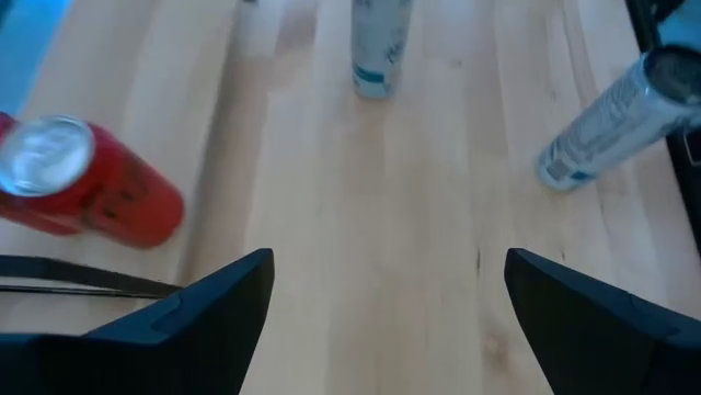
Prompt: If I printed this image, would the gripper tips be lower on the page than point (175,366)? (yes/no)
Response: no

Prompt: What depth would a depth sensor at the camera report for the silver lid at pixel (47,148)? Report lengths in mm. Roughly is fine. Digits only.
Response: 209

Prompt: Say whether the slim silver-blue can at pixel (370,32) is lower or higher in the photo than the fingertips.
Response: higher

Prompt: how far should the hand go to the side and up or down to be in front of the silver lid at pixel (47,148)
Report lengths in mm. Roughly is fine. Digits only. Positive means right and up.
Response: (-193, 13)

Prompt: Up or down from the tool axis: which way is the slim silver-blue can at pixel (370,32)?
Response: up

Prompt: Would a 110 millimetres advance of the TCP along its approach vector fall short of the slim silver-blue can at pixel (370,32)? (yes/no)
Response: yes

